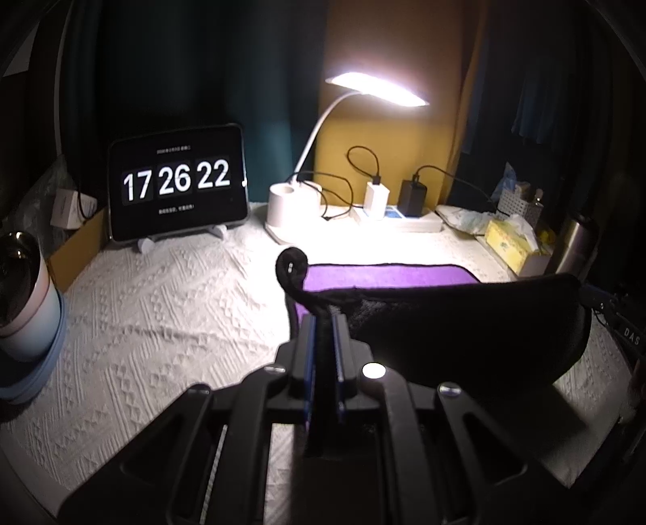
**Question:** How much distance separates the camera from the spot at (356, 278)? Tell me briefly.
**Answer:** I'd estimate 0.325 metres.

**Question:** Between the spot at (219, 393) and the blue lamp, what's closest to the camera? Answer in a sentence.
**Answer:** This image doesn't seem to have a blue lamp in it.

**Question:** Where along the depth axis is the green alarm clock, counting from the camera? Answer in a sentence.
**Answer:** No green alarm clock in view, so I can't say.

**Question:** Locate a white gooseneck desk lamp and estimate the distance from the camera (meters).
**Answer:** (378, 89), 0.227 metres

**Question:** At which pixel can you see the flip clock, and how far away, in meters?
**Answer:** (178, 184), 0.343 metres

